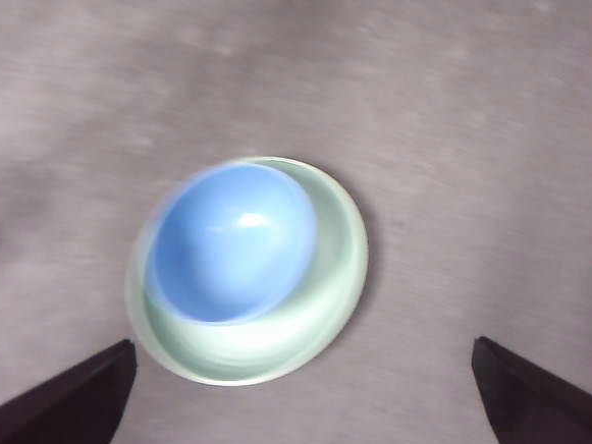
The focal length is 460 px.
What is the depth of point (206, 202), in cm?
40.4
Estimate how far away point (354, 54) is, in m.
0.47
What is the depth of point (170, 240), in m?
0.39
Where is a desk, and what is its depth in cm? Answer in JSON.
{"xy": [459, 122], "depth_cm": 40.8}
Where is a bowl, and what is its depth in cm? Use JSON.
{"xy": [235, 243], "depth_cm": 41.4}
